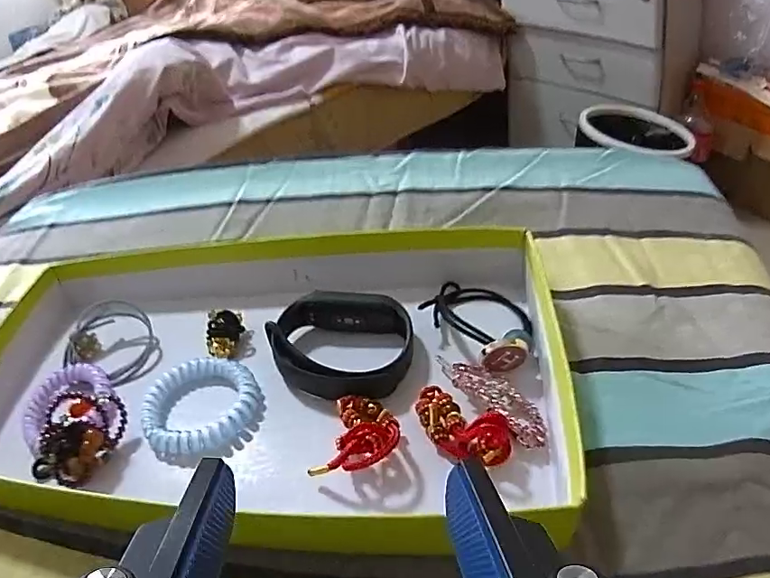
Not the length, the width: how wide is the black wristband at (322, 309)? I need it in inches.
2.5 inches.
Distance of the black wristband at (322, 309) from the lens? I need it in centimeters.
25.9 centimeters.
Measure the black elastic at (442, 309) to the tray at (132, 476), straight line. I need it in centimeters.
16.0 centimeters.
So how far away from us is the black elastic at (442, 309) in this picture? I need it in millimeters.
260 millimeters.
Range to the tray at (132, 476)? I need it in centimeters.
22.0 centimeters.
